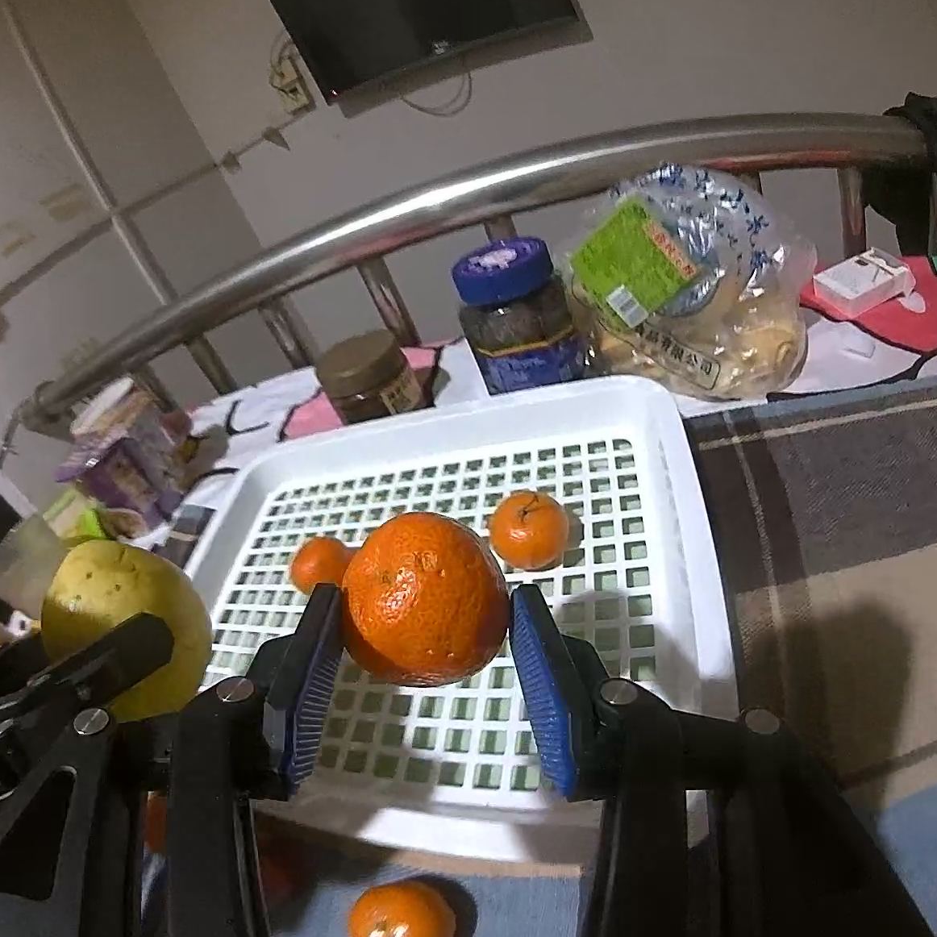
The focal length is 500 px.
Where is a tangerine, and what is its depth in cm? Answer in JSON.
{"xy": [426, 601], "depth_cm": 10.4}
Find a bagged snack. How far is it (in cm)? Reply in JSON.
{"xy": [682, 271], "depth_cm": 25.3}
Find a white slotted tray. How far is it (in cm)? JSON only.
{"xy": [431, 769], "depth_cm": 18.5}
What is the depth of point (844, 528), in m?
0.183
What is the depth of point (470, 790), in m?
0.172
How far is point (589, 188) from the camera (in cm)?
38.8
